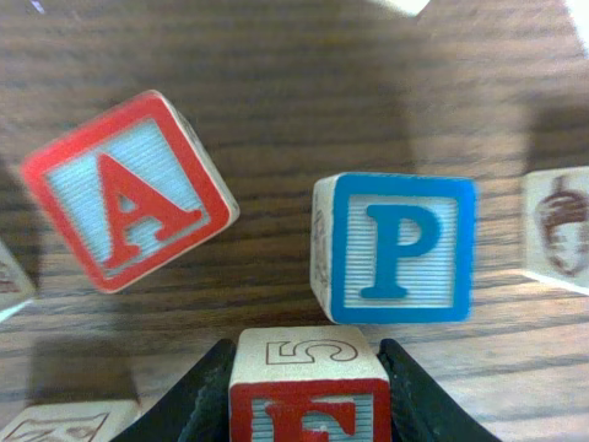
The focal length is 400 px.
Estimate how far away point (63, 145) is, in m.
0.073
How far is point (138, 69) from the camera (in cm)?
10.2
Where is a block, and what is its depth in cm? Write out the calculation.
Position in the image: (134, 197)
Edges: (88, 121), (171, 259)
Span in pixels = sqrt((171 - 88)**2 + (259 - 121)**2) = 161 px
Real span ~ 3.0 cm
Depth = focal length * real span / span in pixels = 400 * 3.0 / 161 = 7.5 cm
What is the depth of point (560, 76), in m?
0.114
